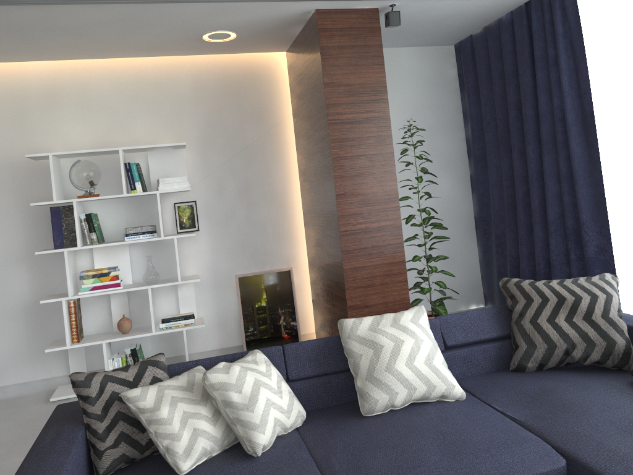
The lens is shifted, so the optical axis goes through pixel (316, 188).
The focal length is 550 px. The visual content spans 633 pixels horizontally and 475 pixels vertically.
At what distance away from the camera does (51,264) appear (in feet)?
14.1

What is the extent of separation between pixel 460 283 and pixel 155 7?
3489mm

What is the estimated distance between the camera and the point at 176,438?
81.4 inches

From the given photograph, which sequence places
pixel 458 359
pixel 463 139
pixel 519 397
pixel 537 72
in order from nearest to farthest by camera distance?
pixel 519 397, pixel 458 359, pixel 537 72, pixel 463 139

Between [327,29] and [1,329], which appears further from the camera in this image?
[1,329]

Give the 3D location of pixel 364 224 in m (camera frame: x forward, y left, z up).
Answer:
(3.72, -0.33, -0.24)

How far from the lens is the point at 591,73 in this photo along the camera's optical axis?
361 cm

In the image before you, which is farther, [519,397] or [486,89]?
[486,89]

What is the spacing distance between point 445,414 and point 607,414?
2.03ft

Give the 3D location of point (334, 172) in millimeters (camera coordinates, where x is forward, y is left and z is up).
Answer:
(3685, -119, 107)

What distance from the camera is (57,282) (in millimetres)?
4300

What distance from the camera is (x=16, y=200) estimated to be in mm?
4248

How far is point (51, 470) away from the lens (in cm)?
177

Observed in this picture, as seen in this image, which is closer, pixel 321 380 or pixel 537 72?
pixel 321 380

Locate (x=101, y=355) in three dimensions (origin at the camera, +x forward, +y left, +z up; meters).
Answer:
(4.36, 1.72, -1.34)

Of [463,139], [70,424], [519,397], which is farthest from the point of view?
[463,139]

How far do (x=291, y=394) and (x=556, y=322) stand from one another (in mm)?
1356

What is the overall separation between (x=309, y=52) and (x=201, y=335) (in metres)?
2.46

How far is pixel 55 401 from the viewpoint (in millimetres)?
3992

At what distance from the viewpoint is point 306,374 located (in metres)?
2.58

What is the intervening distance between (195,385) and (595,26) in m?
3.23

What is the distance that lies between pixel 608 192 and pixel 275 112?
2666mm

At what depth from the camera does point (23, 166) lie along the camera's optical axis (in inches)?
168
